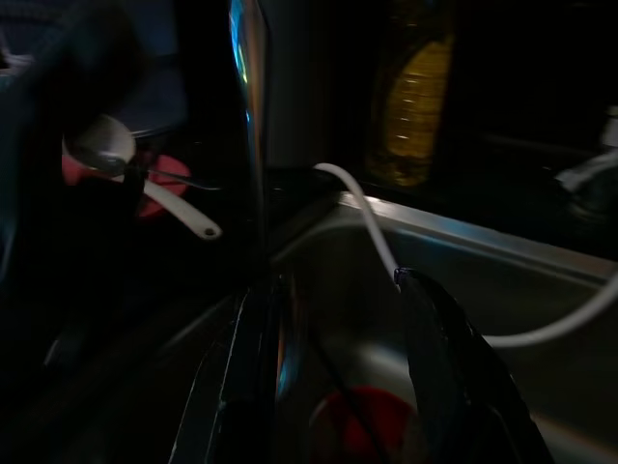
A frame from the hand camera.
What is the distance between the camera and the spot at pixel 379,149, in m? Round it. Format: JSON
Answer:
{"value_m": 0.47}
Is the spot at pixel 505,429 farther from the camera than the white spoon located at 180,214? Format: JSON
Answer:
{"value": false}
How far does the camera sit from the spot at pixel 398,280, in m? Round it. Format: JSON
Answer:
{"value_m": 0.11}
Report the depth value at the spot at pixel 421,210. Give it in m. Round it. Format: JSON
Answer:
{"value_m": 0.43}
